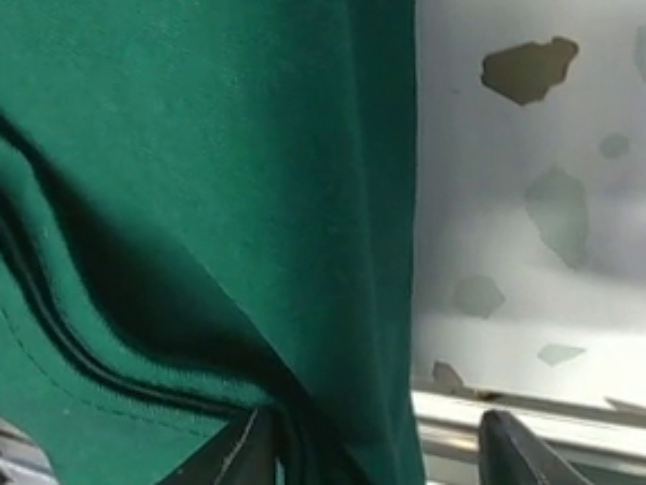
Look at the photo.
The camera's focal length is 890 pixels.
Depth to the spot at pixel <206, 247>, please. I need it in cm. The depth is 14.3 cm.
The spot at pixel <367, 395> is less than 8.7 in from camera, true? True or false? True
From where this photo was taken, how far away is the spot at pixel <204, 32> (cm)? The spot at pixel <204, 32> sits about 12.5 cm away.
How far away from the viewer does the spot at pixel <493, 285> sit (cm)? Roughly 18.6 cm from the viewpoint.
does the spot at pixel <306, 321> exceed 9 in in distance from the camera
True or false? False
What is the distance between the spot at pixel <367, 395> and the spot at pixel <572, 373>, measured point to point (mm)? 61 mm or so.
